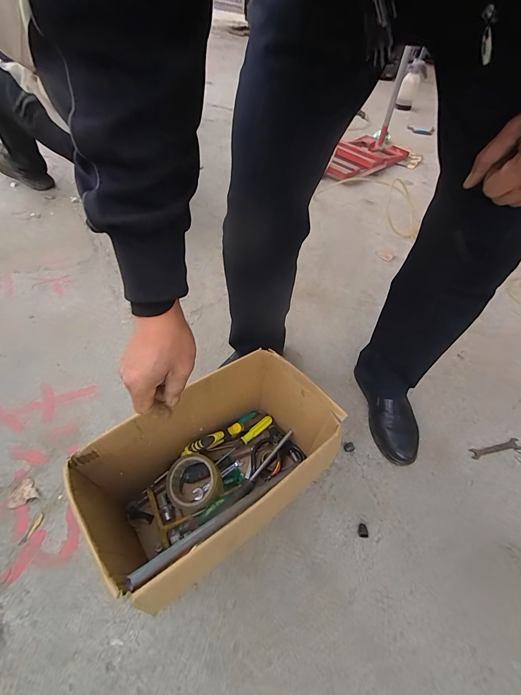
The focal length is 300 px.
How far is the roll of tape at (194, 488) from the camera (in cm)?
58.2
